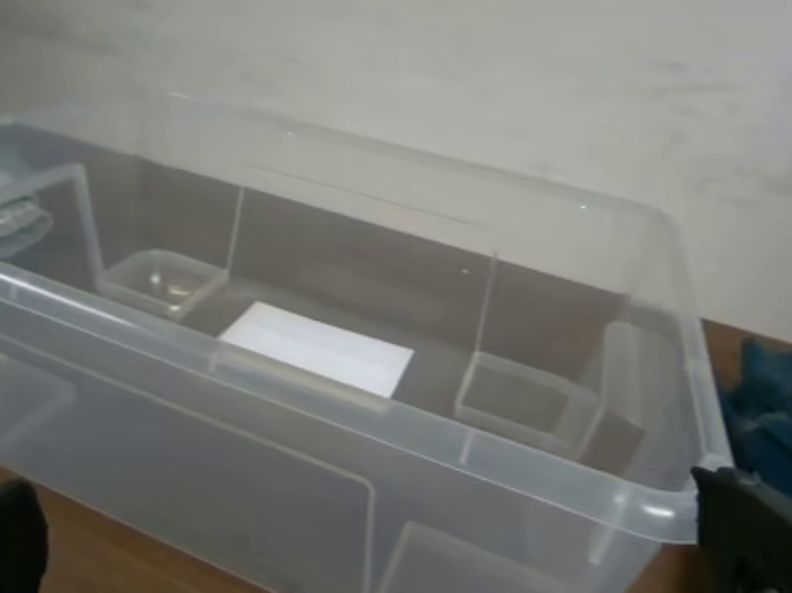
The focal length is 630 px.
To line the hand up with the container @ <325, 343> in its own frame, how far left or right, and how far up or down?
Left: 1.5 centimeters and down: 15.2 centimeters.
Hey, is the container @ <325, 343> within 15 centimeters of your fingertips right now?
No.
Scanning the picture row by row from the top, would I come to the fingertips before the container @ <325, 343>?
No.
